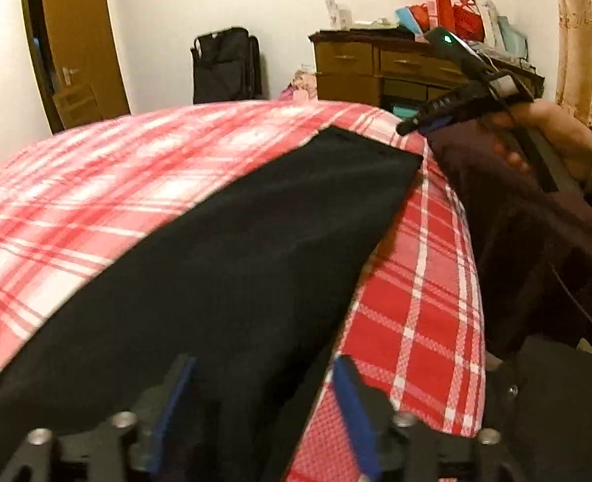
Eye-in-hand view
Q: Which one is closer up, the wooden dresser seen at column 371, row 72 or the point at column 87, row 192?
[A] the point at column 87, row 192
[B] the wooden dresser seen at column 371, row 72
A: [A] the point at column 87, row 192
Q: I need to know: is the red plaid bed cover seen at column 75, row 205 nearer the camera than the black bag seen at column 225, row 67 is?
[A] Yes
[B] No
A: [A] Yes
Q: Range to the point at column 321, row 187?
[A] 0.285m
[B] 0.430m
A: [A] 0.285m
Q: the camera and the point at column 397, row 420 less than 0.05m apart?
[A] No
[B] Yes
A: [A] No
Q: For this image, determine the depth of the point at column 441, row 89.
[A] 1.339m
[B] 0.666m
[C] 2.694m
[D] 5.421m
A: [A] 1.339m
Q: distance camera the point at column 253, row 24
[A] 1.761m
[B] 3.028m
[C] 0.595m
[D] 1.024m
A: [A] 1.761m
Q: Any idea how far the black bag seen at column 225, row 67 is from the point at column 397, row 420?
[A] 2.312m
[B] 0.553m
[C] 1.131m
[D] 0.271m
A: [A] 2.312m
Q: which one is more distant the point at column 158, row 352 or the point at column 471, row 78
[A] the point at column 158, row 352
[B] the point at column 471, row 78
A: [B] the point at column 471, row 78
